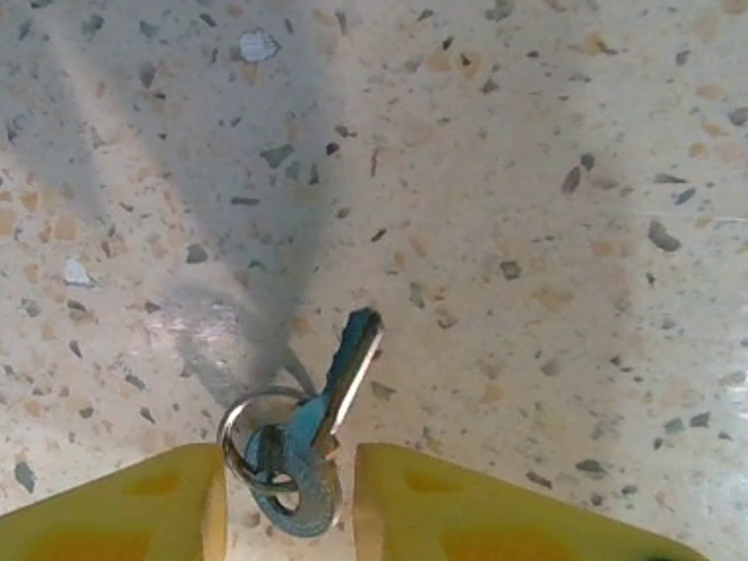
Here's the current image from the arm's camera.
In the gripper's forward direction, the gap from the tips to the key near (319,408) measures 1.0 cm.
